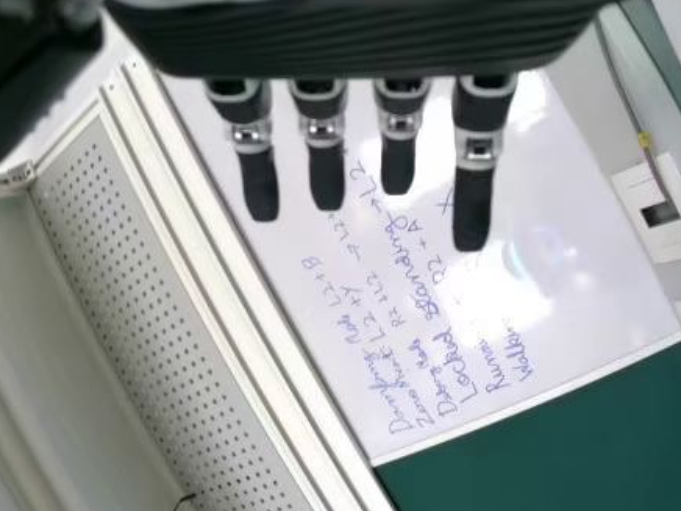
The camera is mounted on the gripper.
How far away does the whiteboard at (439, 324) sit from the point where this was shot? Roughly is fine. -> 77cm
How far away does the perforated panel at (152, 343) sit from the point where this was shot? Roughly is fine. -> 98cm
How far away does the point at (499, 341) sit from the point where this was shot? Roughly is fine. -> 74cm
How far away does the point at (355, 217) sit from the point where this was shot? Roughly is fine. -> 78cm
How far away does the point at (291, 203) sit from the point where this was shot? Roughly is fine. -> 82cm
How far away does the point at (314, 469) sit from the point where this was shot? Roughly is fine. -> 90cm
